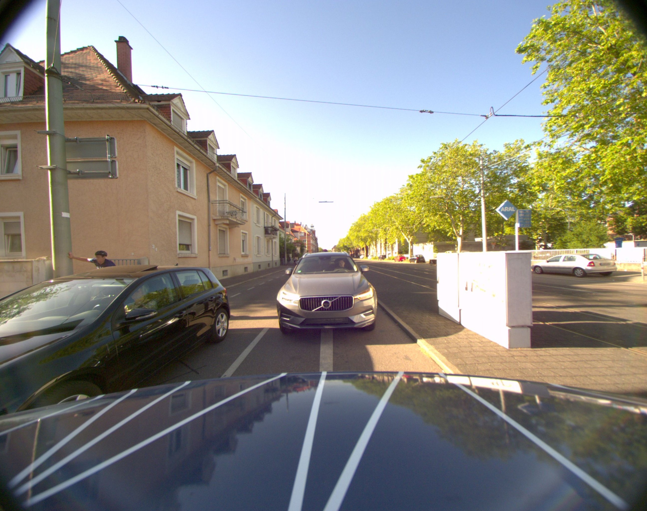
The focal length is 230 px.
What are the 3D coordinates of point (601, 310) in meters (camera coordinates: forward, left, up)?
(5.70, -6.94, -1.32)

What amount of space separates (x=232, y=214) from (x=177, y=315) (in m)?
13.6

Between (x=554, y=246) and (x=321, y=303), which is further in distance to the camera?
(x=554, y=246)

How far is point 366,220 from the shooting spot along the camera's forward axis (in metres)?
79.1

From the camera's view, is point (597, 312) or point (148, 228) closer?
point (597, 312)

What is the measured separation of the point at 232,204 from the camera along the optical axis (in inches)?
696

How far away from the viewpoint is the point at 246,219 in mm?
20872

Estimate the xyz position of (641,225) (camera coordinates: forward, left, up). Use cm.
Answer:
(3498, -4880, 493)

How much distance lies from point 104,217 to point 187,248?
3699 mm

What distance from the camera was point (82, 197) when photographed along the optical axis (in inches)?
361

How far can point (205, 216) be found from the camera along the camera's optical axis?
44.8ft

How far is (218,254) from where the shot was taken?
15.2m

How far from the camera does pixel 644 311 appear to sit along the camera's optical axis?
5.55m

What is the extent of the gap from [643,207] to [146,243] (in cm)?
7086

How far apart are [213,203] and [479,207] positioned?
2931cm

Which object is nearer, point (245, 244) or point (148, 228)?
point (148, 228)

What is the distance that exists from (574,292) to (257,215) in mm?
23854

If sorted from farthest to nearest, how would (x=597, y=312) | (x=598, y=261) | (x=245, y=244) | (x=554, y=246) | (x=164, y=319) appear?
(x=554, y=246) → (x=245, y=244) → (x=598, y=261) → (x=597, y=312) → (x=164, y=319)

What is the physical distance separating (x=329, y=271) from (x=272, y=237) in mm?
21130

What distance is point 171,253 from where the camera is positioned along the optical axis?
1066cm

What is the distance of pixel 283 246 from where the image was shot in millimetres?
38707

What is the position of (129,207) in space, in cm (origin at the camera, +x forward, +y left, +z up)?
(919, 790, 204)

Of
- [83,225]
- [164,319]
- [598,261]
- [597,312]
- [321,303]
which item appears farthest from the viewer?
[598,261]
